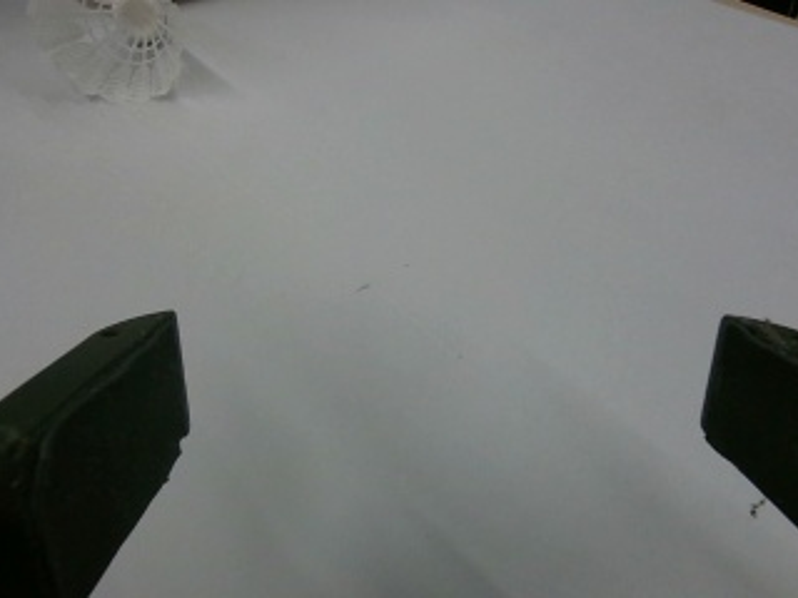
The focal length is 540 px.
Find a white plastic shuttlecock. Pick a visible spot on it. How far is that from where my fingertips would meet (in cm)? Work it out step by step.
Where the fingertips would meet: at (440, 339), depth: about 11.2 cm
White plastic shuttlecock: at (105, 38), depth: about 26.7 cm
Forward = object depth - fingertip depth = 26.7 - 11.2 = 15.5 cm
Right of the fingertips: about -15.3 cm
Down from the fingertips: about -13.8 cm
Straight-line distance = sqrt(forward^2 + right^2 + down^2) = sqrt(15.5^2 + (-15.3)^2 + (-13.8)^2) = 25.8 cm
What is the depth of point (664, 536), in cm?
13.9
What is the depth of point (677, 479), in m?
0.150
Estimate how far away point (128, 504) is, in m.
0.071
